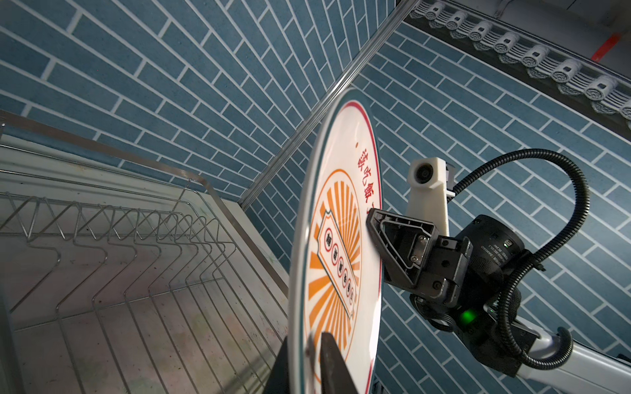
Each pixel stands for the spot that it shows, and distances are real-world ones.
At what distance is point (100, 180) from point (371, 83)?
31.32 inches

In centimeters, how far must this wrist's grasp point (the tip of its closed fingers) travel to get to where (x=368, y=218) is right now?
10.4

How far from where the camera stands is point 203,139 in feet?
1.960

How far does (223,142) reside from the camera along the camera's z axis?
2.117ft

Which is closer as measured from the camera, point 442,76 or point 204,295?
point 204,295

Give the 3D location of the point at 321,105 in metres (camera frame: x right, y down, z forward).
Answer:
(0.053, -0.371, 0.801)

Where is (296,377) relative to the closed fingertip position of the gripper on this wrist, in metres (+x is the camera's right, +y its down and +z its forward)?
(-0.002, -0.007, -0.031)

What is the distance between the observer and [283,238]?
2.623ft

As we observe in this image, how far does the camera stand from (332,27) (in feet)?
2.046

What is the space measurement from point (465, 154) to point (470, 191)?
10.1 cm

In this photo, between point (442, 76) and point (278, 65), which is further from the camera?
point (442, 76)

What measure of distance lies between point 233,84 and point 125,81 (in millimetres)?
220

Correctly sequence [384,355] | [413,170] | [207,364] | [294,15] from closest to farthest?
[413,170] < [207,364] < [294,15] < [384,355]

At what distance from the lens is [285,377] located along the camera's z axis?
0.224ft

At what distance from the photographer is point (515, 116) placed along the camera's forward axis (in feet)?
1.979

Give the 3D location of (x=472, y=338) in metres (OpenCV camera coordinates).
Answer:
(0.177, 0.123, 0.236)

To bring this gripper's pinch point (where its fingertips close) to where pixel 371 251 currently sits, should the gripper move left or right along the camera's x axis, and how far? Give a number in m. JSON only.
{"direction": "right", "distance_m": 0.055}

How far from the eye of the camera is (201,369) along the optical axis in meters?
0.306

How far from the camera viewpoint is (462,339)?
247 mm

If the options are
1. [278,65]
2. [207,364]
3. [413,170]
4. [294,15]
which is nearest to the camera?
[413,170]

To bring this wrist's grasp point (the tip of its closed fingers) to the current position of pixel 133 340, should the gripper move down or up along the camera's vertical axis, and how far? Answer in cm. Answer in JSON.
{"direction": "down", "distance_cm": 9.2}

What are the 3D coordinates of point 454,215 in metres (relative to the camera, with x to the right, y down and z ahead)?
(0.423, 0.002, 0.634)

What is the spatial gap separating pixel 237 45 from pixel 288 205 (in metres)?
0.458

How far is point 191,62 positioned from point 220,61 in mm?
63

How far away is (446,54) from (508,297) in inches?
29.69

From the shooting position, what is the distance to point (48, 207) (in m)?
0.307

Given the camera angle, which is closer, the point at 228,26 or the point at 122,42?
the point at 122,42
